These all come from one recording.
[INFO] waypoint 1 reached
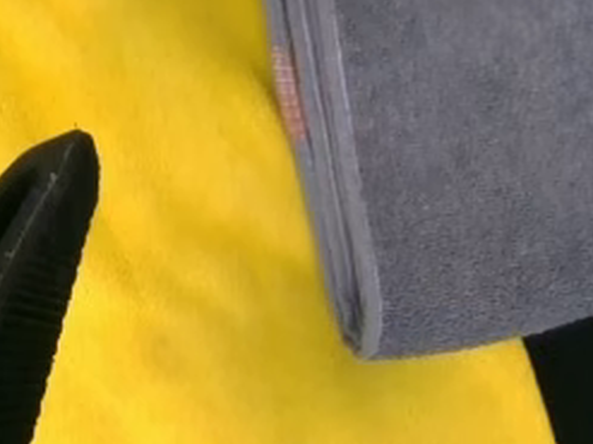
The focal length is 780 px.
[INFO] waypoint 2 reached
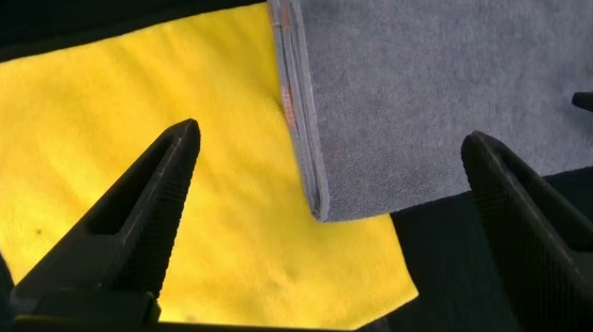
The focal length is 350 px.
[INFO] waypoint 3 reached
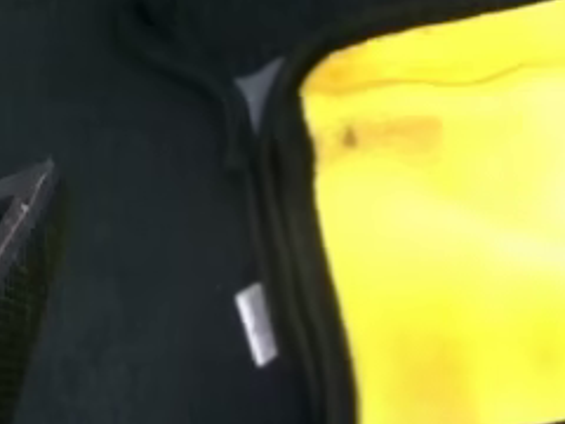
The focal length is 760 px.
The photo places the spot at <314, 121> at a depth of 9.9 inches.
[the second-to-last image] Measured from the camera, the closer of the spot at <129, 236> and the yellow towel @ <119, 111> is the spot at <129, 236>.
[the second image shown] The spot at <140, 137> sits 9.8 inches from the camera.
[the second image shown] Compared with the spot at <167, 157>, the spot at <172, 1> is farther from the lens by 6.0 inches.
